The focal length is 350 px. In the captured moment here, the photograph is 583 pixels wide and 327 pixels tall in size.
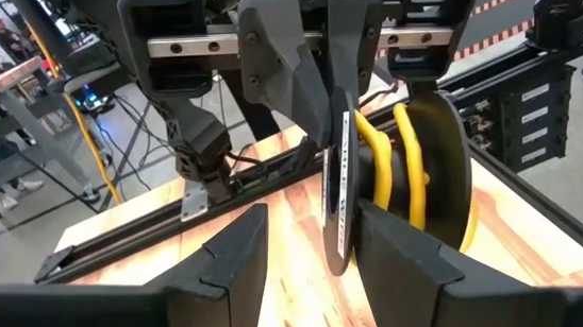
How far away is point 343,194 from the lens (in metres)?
0.11

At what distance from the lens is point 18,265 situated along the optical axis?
2079 millimetres

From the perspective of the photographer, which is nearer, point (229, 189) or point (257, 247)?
point (257, 247)

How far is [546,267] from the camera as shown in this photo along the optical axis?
338 millimetres

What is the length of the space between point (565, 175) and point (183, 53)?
1487 mm

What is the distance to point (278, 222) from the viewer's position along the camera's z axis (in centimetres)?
52.5

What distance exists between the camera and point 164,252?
0.56 metres

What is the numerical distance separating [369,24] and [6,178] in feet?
10.03

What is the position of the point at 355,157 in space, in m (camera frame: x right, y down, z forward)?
(0.021, -0.002, 0.112)

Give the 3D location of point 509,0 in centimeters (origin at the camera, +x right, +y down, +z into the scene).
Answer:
(154.9, -116.4, 244.9)

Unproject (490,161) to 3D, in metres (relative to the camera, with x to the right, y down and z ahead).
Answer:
(0.265, -0.002, 0.463)

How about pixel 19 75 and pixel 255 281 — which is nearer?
pixel 255 281

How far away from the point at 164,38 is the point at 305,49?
0.08 meters

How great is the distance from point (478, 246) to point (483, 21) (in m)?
2.48

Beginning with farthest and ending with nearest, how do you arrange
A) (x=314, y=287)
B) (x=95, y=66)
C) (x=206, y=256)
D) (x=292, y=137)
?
1. (x=95, y=66)
2. (x=292, y=137)
3. (x=314, y=287)
4. (x=206, y=256)

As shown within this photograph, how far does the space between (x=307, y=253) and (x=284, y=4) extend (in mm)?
355

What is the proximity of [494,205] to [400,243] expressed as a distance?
40.0 cm

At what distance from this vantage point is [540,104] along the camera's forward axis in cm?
57.3

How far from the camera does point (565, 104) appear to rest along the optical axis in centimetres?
58.0

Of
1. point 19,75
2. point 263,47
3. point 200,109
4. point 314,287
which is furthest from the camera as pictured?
point 19,75

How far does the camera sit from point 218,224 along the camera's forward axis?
56.8cm

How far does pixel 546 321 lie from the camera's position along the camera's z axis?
3.9 cm

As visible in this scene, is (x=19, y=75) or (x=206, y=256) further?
(x=19, y=75)
